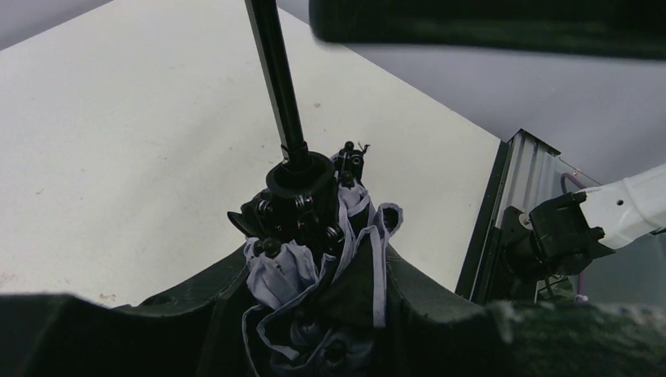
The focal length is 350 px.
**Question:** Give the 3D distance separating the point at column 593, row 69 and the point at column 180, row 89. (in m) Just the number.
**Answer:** 0.660

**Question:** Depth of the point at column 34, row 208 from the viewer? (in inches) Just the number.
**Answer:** 15.3

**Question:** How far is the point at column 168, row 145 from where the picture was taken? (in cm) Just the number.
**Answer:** 47.5

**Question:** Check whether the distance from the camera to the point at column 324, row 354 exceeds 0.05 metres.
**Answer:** yes

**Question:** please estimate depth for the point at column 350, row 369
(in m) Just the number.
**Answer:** 0.089

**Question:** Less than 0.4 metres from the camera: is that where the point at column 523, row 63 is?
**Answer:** no

